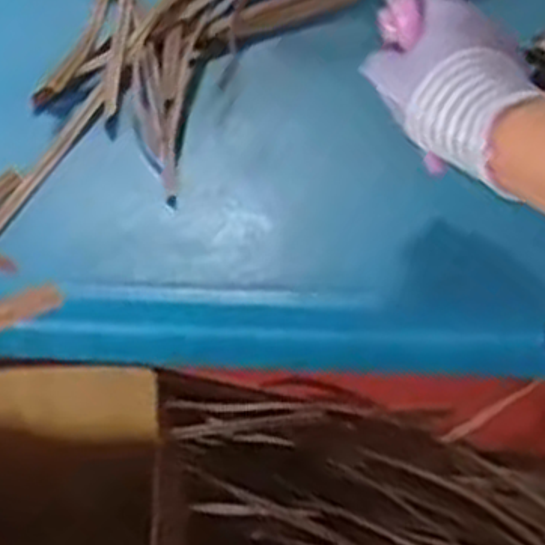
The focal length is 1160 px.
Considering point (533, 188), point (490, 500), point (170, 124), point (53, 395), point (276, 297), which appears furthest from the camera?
point (490, 500)

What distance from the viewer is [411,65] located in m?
0.56

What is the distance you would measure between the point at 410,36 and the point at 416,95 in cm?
4.1

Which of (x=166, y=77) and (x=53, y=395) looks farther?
(x=53, y=395)

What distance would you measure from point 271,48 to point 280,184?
13.3 centimetres

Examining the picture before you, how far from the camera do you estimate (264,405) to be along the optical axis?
3.436 ft

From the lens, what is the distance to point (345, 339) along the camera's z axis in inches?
23.92

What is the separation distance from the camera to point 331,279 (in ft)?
2.07

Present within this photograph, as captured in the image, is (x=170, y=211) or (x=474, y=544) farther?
(x=474, y=544)

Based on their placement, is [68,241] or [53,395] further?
[53,395]

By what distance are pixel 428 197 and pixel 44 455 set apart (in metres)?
0.40

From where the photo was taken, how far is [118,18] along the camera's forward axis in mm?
811

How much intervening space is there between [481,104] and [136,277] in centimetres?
22.1

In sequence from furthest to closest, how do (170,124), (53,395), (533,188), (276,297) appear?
(53,395) → (170,124) → (276,297) → (533,188)

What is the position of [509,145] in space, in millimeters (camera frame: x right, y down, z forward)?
(102, -55, 504)

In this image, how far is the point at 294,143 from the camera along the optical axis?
0.70m

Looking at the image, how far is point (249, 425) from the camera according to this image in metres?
1.00

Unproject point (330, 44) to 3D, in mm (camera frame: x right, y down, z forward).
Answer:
(38, -151, 770)

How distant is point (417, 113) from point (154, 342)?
0.19m

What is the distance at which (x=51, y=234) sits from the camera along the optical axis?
0.66 meters

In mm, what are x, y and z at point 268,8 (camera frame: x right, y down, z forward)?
(-3, -182, 798)

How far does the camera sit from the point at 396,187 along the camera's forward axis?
25.58 inches

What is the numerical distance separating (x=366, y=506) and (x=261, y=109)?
0.40 meters
